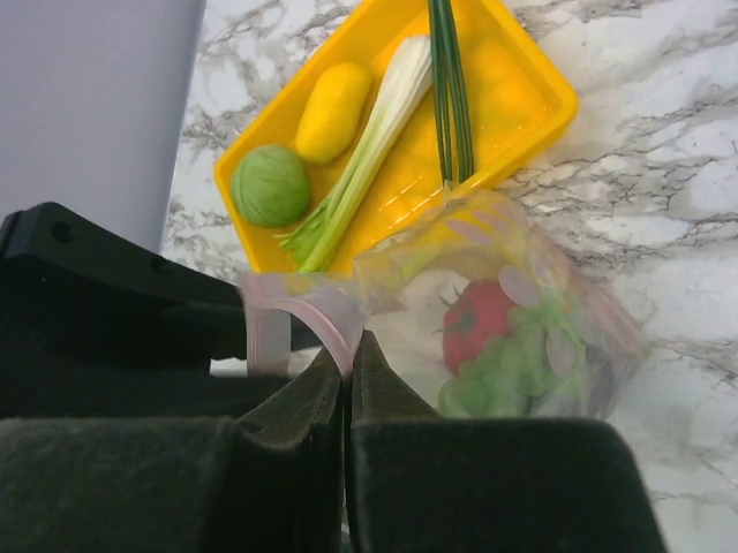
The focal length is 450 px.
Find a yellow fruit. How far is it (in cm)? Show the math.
Location: (331, 115)
Edges: (316, 162), (349, 62)
Size in pixels = sqrt((349 - 316)**2 + (162 - 62)**2) = 105 px
Real size ~ 11.5 cm
Distance = focal length * real size / size in pixels = 450 * 11.5 / 105 = 49.3 cm
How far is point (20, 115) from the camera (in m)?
0.592
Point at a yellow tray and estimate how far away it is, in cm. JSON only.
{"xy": [521, 98], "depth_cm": 43.7}
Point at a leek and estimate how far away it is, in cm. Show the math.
Location: (314, 242)
Edges: (296, 262), (431, 49)
Size in pixels = sqrt((431 - 296)**2 + (262 - 49)**2) = 252 px
Real size ~ 28.4 cm
Distance = focal length * real size / size in pixels = 450 * 28.4 / 252 = 50.7 cm
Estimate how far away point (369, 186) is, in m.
0.525
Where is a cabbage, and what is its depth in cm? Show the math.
Location: (270, 184)
Edges: (258, 148), (281, 225)
Size in pixels = sqrt((281 - 258)**2 + (225 - 148)**2) = 80 px
Real size ~ 9.1 cm
Distance = focal length * real size / size in pixels = 450 * 9.1 / 80 = 51.2 cm
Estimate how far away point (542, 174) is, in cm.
42.7
